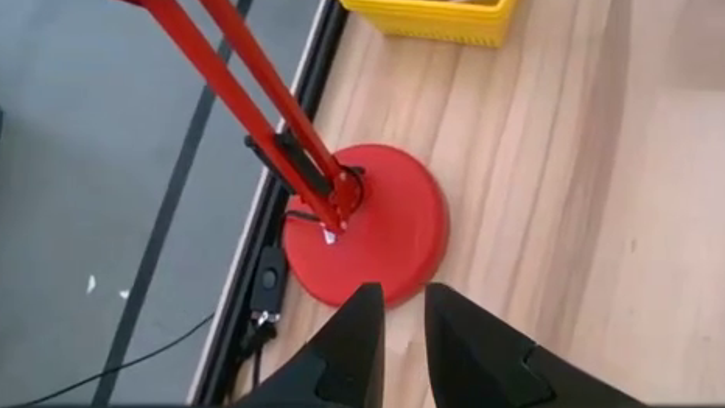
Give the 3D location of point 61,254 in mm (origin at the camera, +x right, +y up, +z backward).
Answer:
(-1131, -190, -1868)

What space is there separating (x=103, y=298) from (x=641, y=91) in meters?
1.779

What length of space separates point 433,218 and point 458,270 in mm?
47

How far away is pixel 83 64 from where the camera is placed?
2.155 metres

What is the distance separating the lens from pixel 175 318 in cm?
157.0

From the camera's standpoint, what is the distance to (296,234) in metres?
0.446

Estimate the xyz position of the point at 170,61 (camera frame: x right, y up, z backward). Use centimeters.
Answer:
(-73.5, 54.4, -193.5)

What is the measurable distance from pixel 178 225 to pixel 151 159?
0.307 metres

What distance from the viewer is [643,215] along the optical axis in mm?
364

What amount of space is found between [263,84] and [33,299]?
6.552 ft

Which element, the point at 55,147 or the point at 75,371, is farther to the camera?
the point at 55,147

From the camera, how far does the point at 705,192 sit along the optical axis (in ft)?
1.159

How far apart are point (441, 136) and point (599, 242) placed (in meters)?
0.157

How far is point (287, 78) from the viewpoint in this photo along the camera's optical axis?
1665 mm

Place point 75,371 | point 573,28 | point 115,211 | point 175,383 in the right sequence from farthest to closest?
point 115,211, point 75,371, point 175,383, point 573,28

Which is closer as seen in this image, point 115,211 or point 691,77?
point 691,77

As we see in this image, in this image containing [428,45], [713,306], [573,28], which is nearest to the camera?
[713,306]

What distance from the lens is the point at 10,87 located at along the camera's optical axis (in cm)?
232.5

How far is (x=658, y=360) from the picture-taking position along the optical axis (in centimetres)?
33.4

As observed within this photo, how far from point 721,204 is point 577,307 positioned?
0.120 meters

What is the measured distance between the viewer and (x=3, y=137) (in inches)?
88.01

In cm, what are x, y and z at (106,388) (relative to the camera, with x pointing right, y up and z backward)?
(-83.0, -59.7, -159.8)

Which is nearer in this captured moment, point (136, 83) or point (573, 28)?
point (573, 28)
